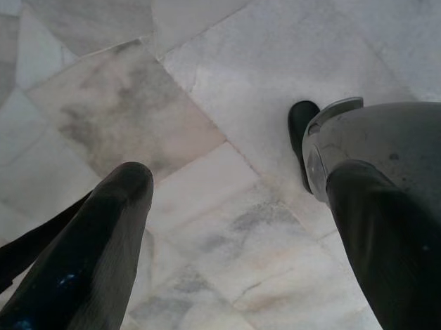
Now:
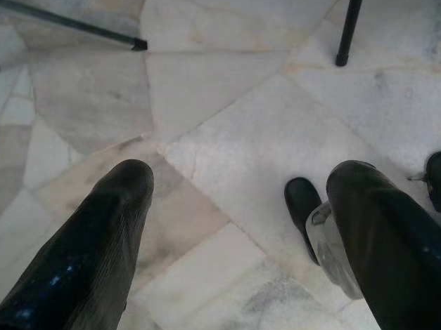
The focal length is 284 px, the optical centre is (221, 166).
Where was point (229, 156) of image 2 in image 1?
[233, 70]
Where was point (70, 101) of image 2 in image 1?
out of view
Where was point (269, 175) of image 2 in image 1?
[274, 95]
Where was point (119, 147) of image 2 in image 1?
[115, 50]
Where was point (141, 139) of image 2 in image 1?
[139, 43]
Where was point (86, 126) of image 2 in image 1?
[80, 22]
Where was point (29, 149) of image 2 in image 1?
[19, 44]
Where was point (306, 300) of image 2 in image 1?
[293, 224]
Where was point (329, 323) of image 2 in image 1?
[311, 247]
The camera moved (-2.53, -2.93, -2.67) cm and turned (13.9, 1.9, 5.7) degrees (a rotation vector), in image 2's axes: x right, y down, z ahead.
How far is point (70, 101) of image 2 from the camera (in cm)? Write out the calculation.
Match in image 1: out of view, so can't triangulate
Estimated depth ≈ 67.1 cm
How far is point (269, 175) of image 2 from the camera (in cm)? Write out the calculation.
Match in image 1: (274, 95)
Lens distortion: small
Without the rotation = (274, 95) rotated by (-13.9, -1.9, -5.7) degrees = (259, 161)
Parallax in y = 161 - 175 = -14 px
Pixels from centre = 161 - 166 = -5 px
Depth = (focal length · move down - pixels from centre · move ahead) / parallax = (284 · (-2.93) - (-5) · (-2.67)) / (-14) = (-832.12 - 13.35) / (-14) = -845.47 / (-14) = 60.4 cm
